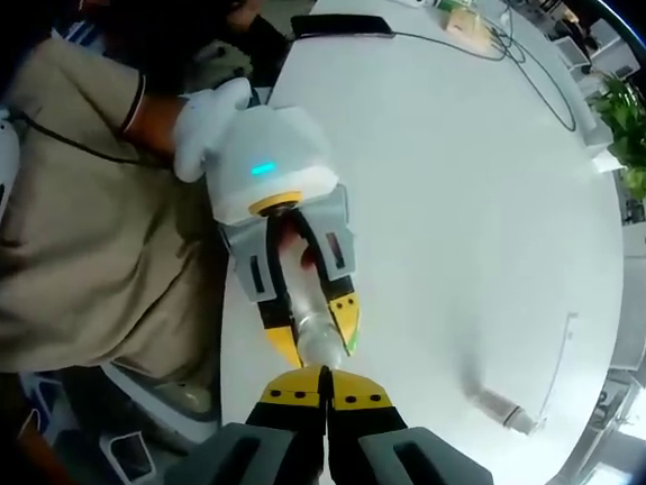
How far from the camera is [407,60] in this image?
27.1 cm

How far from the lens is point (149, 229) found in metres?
0.212

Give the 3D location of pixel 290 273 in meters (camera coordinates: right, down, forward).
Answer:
(-0.030, 0.028, 0.217)

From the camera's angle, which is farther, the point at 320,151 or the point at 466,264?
the point at 466,264

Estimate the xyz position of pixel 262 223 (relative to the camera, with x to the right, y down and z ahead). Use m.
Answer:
(-0.042, -0.013, 0.162)

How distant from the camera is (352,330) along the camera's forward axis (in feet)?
0.557

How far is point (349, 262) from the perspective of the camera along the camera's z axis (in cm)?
16.4

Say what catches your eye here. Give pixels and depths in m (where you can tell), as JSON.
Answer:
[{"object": "small cover", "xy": [502, 411], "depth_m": 0.156}, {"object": "bottle", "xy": [319, 339], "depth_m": 0.165}, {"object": "plant", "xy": [634, 146]}, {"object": "beige shirt", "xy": [85, 225]}]

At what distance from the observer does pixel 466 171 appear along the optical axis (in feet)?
0.833

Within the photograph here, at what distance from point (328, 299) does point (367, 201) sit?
0.115 meters

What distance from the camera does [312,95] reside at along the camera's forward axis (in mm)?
247

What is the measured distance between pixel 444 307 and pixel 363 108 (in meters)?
0.248

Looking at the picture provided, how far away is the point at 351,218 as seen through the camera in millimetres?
233

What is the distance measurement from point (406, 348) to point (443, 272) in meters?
0.092

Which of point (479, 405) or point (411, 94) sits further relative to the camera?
point (411, 94)

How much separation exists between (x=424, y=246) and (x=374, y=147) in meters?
0.120

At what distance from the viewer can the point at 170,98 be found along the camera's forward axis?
0.232m
